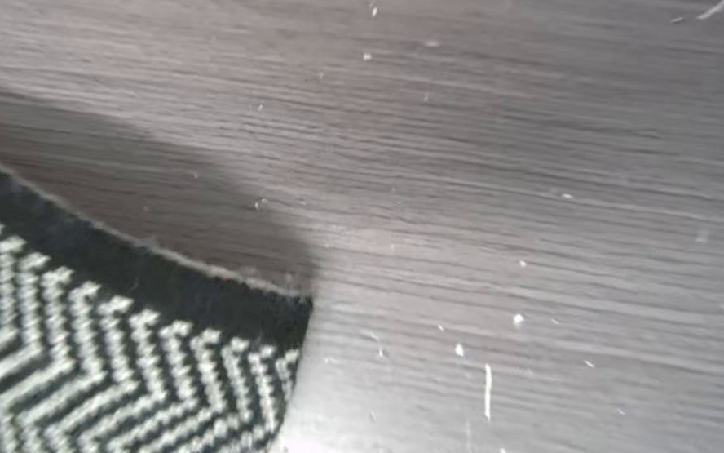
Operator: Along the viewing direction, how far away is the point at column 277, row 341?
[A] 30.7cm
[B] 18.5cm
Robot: B
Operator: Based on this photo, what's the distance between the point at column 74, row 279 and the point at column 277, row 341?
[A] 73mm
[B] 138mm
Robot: A
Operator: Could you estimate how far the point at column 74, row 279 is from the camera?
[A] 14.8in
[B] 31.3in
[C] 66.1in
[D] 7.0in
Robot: D
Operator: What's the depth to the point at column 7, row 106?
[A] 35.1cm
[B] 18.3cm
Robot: B
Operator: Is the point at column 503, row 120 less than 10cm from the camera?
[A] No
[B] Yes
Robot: A
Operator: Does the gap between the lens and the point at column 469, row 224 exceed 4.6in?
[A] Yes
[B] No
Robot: A
